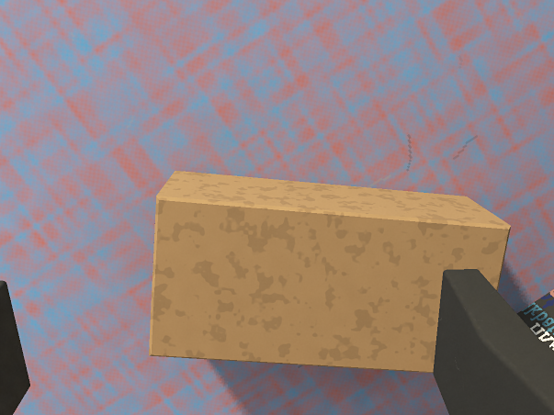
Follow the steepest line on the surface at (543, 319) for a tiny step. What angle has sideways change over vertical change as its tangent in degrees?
0
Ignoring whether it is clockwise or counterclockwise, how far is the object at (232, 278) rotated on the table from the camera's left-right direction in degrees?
6
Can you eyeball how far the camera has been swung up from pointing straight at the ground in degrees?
15
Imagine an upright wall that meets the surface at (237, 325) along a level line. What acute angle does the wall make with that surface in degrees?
90
